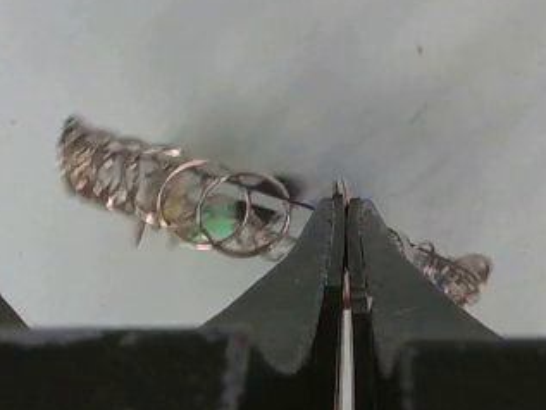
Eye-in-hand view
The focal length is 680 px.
Q: How far is the spot at (124, 290) to the spot at (2, 59) in m? No need to be exact. Tell me briefly.
A: Looks like 0.13 meters.
Q: How far is the spot at (71, 390) to the spot at (45, 102) in m? No need to be exact. Tell me briefly.
A: Looks like 0.35 meters.
Q: How far is the spot at (31, 212) to the spot at (429, 136) in m? No need to be exact. Tell me briefly.
A: Looks like 0.21 meters.
Q: The spot at (429, 136) is less than 0.17 meters from camera, true?
A: No
Q: Check if the spot at (71, 390) is closer to camera than the spot at (124, 290).
A: Yes
Q: Estimate the distance from the camera to the spot at (31, 54). Give it in m. No need to be exact. Answer in a sentence.
A: It's 0.36 meters away.
Q: Please tell me the depth of the spot at (45, 102) as seen from the camera. Give it in m. No need to be exact. Tell me briefly.
A: Maybe 0.36 meters.
